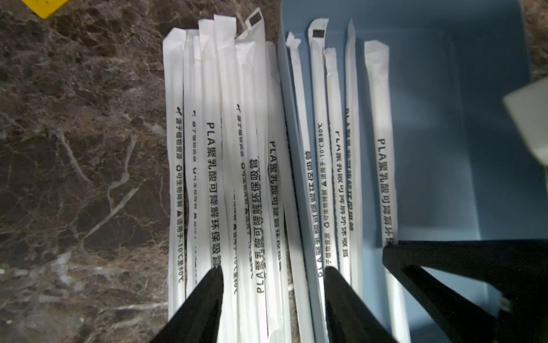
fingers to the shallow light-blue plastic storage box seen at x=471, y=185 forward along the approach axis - 0.08 metres
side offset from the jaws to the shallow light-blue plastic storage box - right by 0.18 metres
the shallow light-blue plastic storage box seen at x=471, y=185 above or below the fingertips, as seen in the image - above
